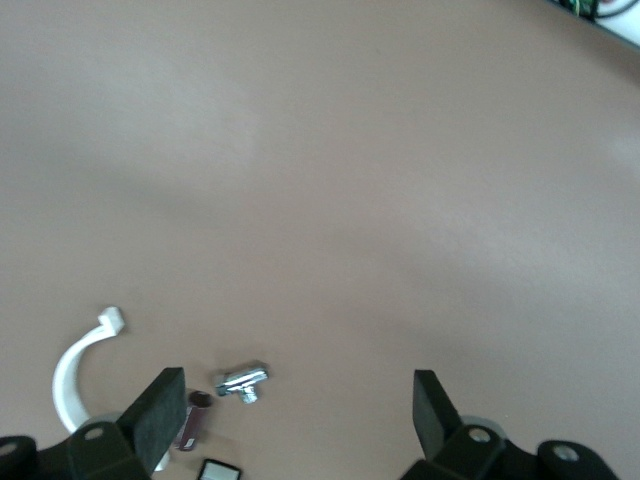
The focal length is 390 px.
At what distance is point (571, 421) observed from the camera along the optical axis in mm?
481

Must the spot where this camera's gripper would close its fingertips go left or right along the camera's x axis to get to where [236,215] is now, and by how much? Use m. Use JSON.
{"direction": "left", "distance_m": 0.085}

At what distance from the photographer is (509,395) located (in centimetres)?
47.3

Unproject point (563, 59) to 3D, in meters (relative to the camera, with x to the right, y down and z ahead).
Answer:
(0.255, -0.196, 0.407)

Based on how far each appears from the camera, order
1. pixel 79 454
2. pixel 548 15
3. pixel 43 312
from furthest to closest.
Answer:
pixel 43 312 → pixel 548 15 → pixel 79 454

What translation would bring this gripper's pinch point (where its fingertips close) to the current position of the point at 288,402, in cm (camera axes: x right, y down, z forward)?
(-3.1, 12.8, 30.1)

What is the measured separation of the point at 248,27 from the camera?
0.40m

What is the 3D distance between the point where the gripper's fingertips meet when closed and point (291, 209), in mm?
283

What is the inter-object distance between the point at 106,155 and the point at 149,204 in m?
0.07

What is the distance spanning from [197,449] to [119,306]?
0.655ft

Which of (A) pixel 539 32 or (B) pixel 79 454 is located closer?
(B) pixel 79 454

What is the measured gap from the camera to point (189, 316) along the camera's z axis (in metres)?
0.44

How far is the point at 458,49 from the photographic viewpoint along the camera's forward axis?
0.40 m

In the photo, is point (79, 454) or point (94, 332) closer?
point (79, 454)

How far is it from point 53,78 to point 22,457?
0.43 meters

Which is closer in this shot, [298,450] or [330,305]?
[330,305]

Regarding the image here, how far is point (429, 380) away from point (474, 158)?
1.125 ft

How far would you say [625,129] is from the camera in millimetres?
421

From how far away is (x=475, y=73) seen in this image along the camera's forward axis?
0.41 meters

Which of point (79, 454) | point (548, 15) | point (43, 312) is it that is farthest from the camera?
point (43, 312)

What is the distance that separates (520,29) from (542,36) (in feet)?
0.08

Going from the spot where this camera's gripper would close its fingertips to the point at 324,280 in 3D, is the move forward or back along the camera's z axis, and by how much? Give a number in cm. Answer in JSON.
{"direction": "forward", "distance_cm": 27.7}

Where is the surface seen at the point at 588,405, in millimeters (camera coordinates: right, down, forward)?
(331, 201, 478)

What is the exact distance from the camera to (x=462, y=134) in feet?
1.37

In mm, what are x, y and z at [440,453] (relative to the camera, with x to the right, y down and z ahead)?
(29, 52, 95)

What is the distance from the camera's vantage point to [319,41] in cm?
39.9

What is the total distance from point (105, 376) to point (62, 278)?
0.12 metres
